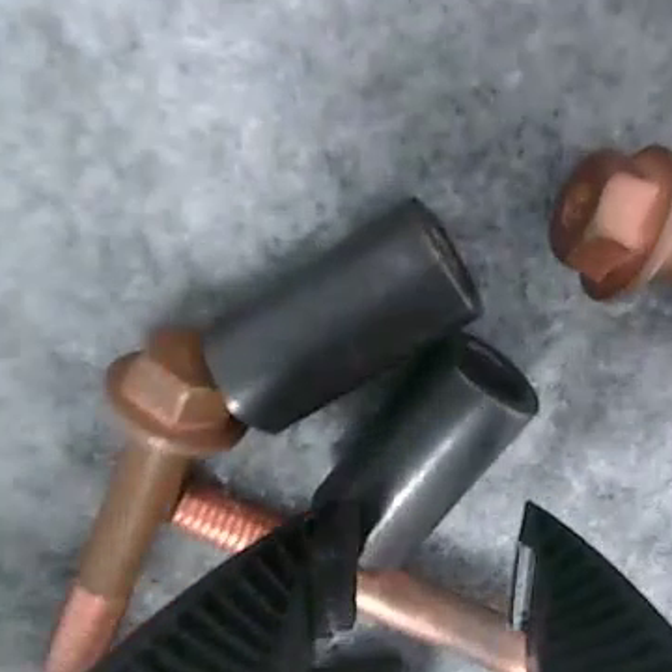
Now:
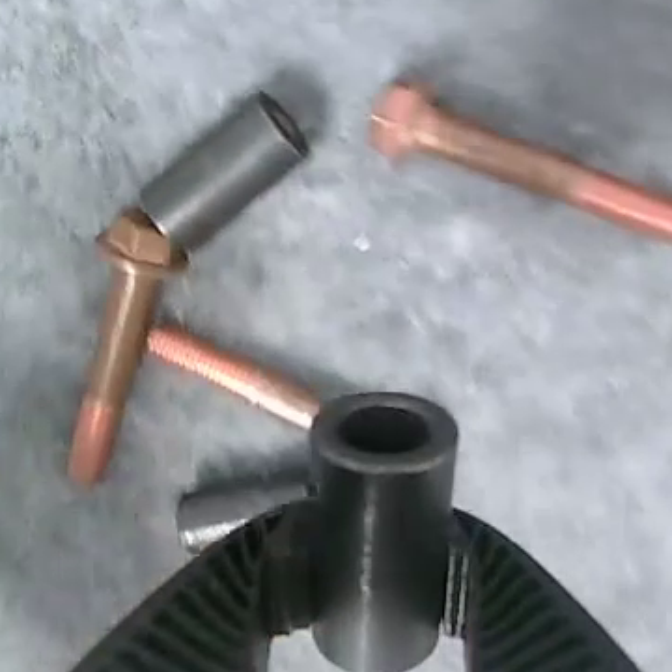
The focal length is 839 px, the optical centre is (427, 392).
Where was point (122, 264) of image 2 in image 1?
[145, 436]
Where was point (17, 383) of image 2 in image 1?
out of view
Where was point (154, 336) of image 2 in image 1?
[183, 509]
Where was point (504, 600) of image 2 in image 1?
on the gripper
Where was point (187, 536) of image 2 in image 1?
out of view
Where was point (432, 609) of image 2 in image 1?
on the gripper
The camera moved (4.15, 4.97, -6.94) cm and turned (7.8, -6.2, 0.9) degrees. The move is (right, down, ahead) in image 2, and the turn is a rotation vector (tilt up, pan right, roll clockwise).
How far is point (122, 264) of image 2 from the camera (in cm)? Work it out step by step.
Same point in image 1: (145, 436)
Lens distortion: small
Corrected for the turn = (145, 436) rotated by (-7.8, 6.2, -0.9) degrees = (241, 553)
Shift in y = 553 - 264 = 289 px
Pixels from centre = 553 - 392 = 161 px
Depth = (focal length · move down - pixels from centre · move ahead) / shift = (839 · 4.97 - 161 · (-6.94)) / 289 = (4169.83 - (-1117.34)) / 289 = 5287.17 / 289 = 18.3 cm
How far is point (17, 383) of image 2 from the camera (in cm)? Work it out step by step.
Same point in image 1: out of view, so can't triangulate
Depth by eye ≈ 21.4 cm
